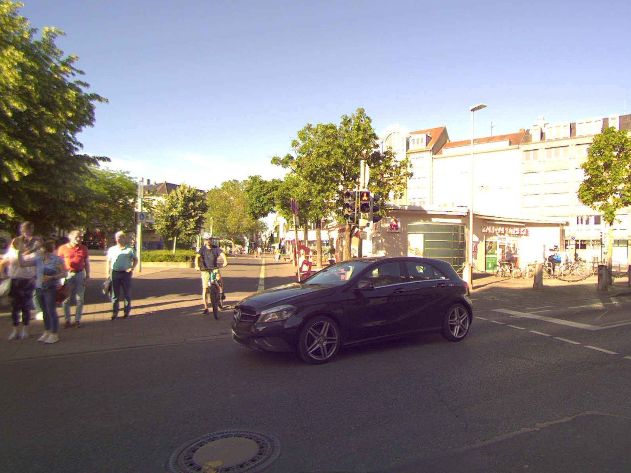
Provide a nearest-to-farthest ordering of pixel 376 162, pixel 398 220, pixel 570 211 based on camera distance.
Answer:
pixel 376 162 → pixel 398 220 → pixel 570 211

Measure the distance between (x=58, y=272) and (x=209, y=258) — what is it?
3.11 metres

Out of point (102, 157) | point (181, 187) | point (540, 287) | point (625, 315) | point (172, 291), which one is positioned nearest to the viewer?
point (625, 315)

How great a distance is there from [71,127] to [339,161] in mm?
9871

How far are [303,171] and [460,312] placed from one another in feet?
39.5

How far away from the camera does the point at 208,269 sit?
9120mm

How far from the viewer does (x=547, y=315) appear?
9365 millimetres

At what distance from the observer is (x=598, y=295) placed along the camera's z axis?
1448 centimetres

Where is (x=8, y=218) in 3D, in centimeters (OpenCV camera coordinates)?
(-675, -38, 908)

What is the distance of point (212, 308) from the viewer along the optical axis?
342 inches

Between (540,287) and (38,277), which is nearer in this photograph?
(38,277)

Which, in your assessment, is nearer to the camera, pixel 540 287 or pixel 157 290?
pixel 157 290

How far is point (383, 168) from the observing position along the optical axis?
58.9ft

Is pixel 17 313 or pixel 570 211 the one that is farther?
pixel 570 211

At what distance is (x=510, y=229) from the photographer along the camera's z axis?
1105 inches

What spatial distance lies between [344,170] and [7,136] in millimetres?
12116

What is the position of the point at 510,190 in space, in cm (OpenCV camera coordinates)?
(2914, -663, 5598)

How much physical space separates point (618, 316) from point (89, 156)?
14827 millimetres

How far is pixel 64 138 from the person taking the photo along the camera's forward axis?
1161 cm

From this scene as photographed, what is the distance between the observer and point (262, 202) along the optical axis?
25.5m

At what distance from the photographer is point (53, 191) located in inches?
394

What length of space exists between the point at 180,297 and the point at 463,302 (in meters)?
8.45

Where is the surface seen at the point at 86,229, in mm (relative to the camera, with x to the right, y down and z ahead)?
(-6022, -181, 10685)
